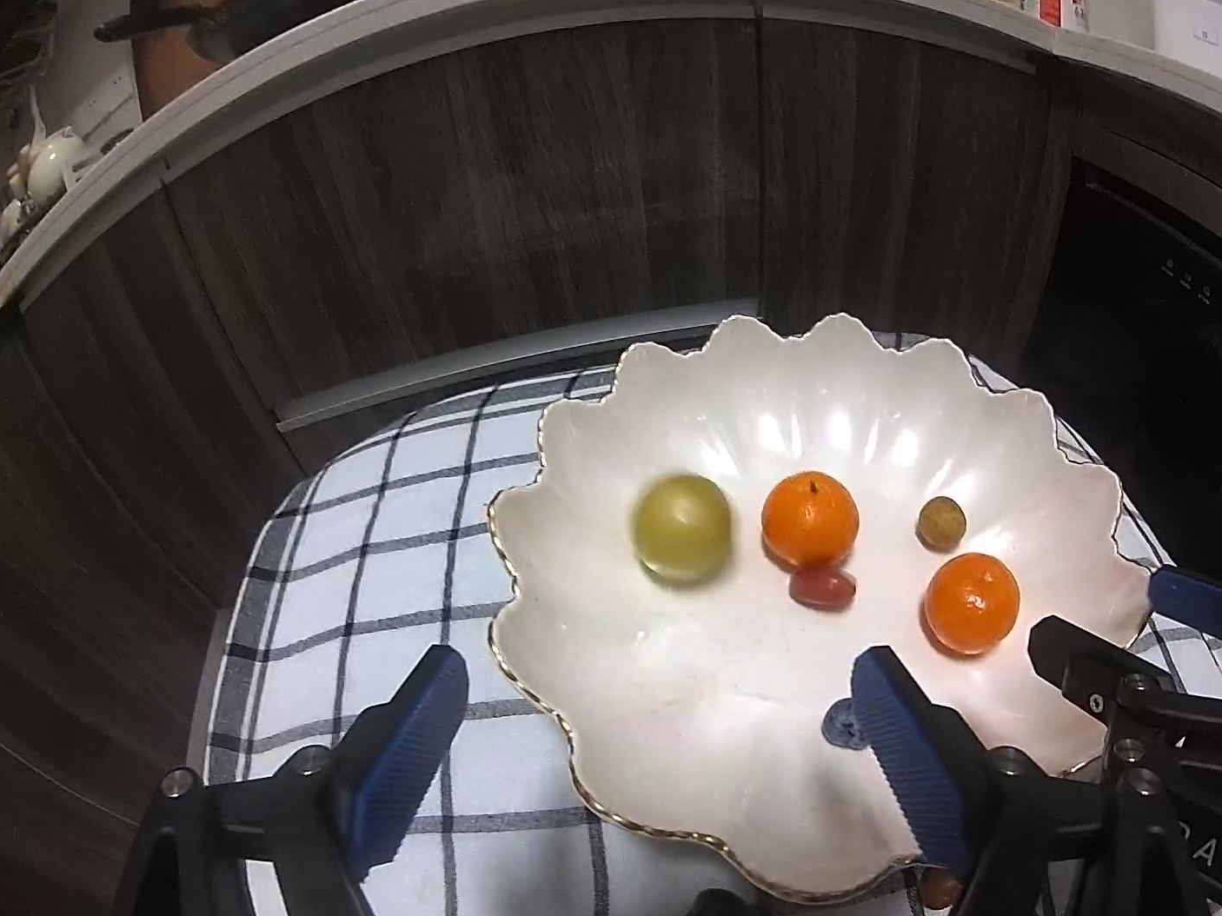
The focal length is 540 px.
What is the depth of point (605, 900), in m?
0.163
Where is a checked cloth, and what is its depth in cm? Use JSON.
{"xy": [388, 525], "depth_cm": 29.7}
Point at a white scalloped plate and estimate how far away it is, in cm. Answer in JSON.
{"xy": [840, 403], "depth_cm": 29.5}
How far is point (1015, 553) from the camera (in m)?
0.232
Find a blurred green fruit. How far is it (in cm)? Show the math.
Location: (683, 529)
Endpoints: (682, 474), (682, 587)
Span in the image = 587 - 474 = 113 px
True span ~ 5.0 cm
Distance from the camera = focal length * true span / span in the image = 540 * 5.0 / 113 = 23.9 cm
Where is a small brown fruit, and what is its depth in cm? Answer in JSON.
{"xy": [941, 522], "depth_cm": 24.0}
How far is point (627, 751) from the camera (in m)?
0.173
